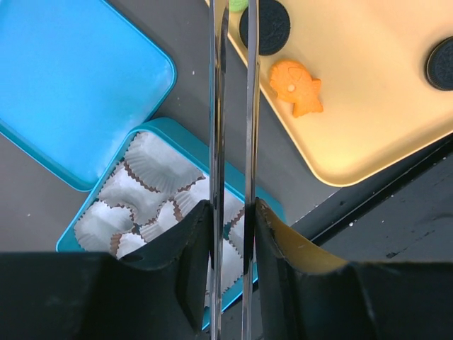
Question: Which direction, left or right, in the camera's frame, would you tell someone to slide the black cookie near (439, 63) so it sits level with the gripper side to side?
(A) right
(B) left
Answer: (B) left

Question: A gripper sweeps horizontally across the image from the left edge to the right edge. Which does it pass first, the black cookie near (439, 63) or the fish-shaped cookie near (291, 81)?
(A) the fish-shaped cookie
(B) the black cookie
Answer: (A) the fish-shaped cookie

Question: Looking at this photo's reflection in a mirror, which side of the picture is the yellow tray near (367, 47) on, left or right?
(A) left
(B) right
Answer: (A) left

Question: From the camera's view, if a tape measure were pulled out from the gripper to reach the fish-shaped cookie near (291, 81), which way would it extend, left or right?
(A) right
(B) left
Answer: (A) right

